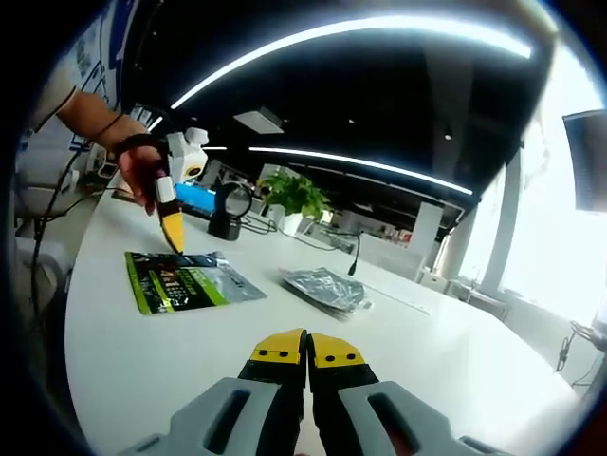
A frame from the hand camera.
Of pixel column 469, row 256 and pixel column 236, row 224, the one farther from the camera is pixel column 469, row 256.
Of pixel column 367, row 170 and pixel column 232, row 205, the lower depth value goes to pixel column 232, row 205.
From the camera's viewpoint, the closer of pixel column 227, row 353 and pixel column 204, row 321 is pixel column 227, row 353.
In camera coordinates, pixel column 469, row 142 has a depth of 205 centimeters.
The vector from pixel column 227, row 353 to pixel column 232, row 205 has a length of 37 centimeters.
